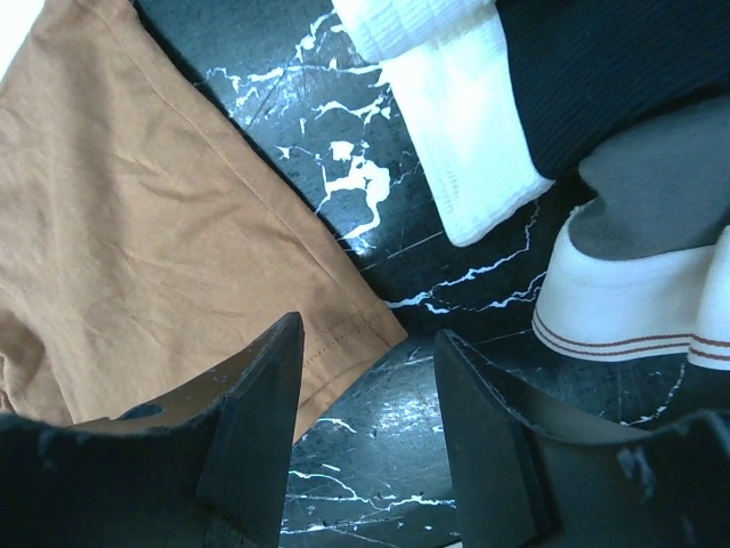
Quick one: the surface at 598,130 nearer the lens than the surface at 129,81? -> yep
Estimate, in the real 3D scene, the distance from the surface at 621,317 to the surface at 264,201. Tell me briefly. -> Best guess: 11.4 centimeters.
Which of the surface at 621,317 and the surface at 264,201 is the camera farther from? Answer in a sentence. -> The surface at 264,201 is the farther one.
what is distance of the surface at 363,234 to the camera
Tell me briefly. -> Estimated at 15.0 centimeters.
I want to know how far the surface at 435,336 is from the camera. Answer in a sentence. -> It's roughly 14.6 centimeters from the lens.
In the actual world, the surface at 129,81 is how far from the surface at 479,266? Tell me briefly. -> Roughly 13.6 centimeters.
Tell me the distance from the camera to the surface at 479,266. Answer in a sentence. -> It's about 14.3 centimeters away.
